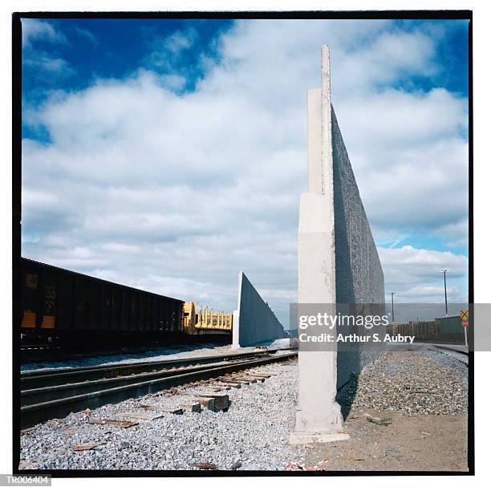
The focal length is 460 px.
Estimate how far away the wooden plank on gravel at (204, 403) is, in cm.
693.4
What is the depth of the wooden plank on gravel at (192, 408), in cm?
654.5
